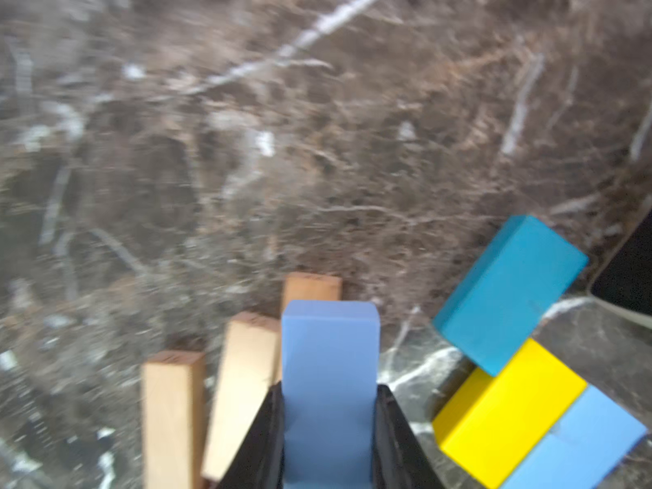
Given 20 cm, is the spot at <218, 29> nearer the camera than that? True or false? true
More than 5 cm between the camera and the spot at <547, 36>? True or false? true
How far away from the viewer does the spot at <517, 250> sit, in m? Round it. roughly 0.11 m
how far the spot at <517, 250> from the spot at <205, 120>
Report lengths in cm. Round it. roughly 15 cm
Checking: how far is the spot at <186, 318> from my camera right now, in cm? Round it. roughly 15 cm
